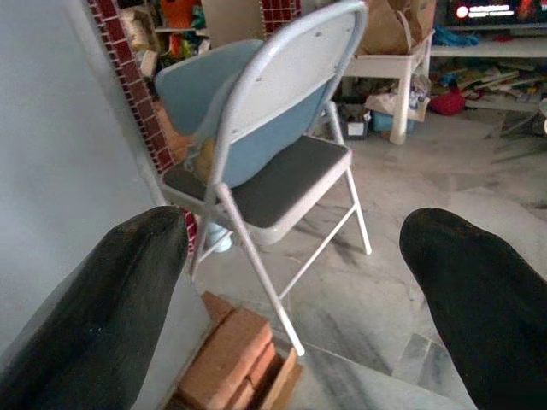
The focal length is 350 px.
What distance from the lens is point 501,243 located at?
0.073m

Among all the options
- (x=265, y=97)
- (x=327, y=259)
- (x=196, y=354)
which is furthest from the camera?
(x=327, y=259)

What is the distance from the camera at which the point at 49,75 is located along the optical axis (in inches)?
14.86

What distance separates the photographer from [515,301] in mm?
61

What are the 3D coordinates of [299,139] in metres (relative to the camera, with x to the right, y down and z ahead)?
(0.065, -0.174, 0.948)

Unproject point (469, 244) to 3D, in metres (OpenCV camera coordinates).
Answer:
(0.042, 0.009, 0.074)

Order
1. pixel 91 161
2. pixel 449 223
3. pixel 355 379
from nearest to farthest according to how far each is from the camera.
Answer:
pixel 449 223
pixel 91 161
pixel 355 379

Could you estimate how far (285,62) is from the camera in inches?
21.72

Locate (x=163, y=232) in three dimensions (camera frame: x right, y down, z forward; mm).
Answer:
(-26, 7, 82)

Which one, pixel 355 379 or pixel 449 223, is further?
pixel 355 379

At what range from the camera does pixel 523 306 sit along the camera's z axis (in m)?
0.060

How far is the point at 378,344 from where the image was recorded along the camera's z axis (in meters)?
0.888

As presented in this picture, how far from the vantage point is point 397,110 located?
62.11 inches

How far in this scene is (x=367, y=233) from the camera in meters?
1.202

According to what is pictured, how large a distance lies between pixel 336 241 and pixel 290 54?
2.515 feet

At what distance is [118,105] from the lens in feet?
2.963

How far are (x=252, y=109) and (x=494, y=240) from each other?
1.732ft

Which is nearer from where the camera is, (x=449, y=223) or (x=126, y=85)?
(x=449, y=223)

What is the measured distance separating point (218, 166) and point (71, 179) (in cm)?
25.1

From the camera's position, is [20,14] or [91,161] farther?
[91,161]

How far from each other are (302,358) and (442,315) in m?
0.883

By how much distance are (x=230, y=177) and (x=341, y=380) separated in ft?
1.823

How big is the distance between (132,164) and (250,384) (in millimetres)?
536
